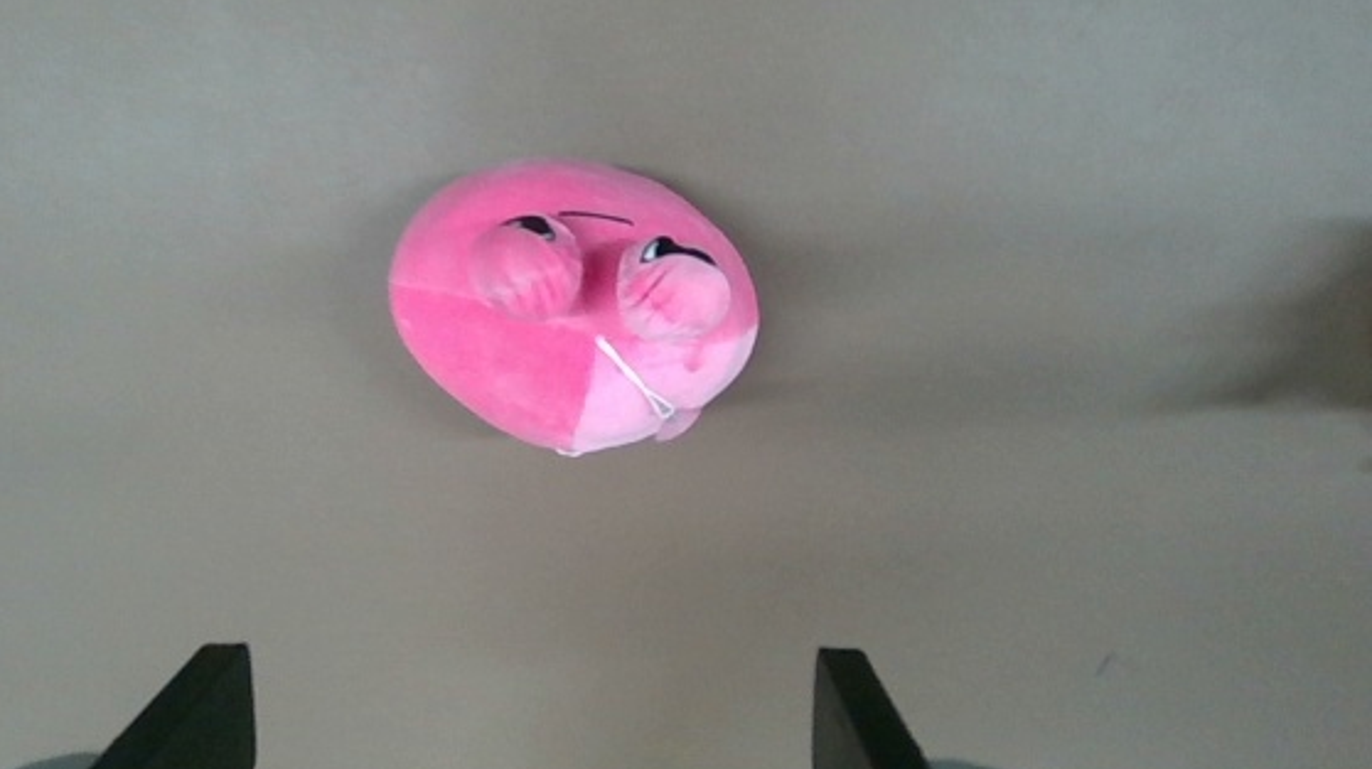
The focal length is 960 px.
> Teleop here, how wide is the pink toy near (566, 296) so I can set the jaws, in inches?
About 6.6 in.
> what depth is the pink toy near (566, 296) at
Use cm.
About 38.7 cm.
